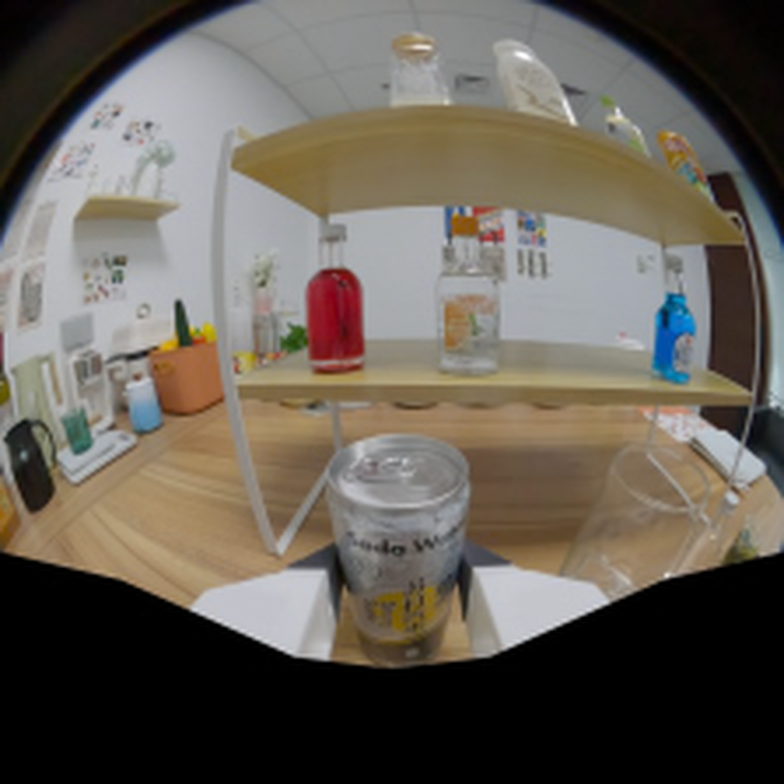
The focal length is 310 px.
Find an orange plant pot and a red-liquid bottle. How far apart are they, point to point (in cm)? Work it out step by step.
Orange plant pot: at (187, 379), depth: about 54.7 cm
Red-liquid bottle: at (337, 334), depth: about 18.5 cm
Gap in the image plane: about 40.4 cm
Depth gap = 54.7 - 18.5 = 36.2 cm
Straight-line distance = sqrt(gap in the image plane^2 + depth gap^2) = sqrt(40.4^2 + 36.2^2) = 54.2 cm
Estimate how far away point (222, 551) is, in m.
0.224
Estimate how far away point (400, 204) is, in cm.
29.8
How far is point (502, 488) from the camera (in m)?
0.322
